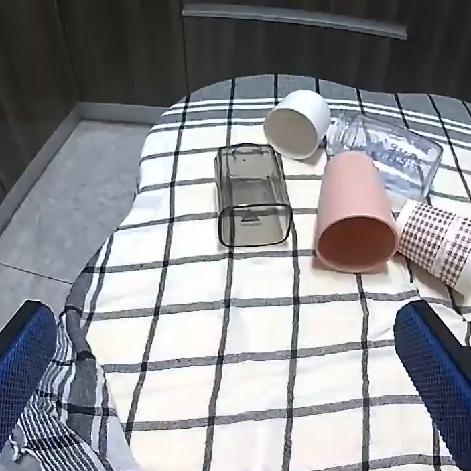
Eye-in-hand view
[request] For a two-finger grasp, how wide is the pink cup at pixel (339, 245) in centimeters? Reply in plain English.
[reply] Close to 6.5 cm.
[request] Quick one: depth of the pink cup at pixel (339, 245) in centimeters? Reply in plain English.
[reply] 37.6 cm.
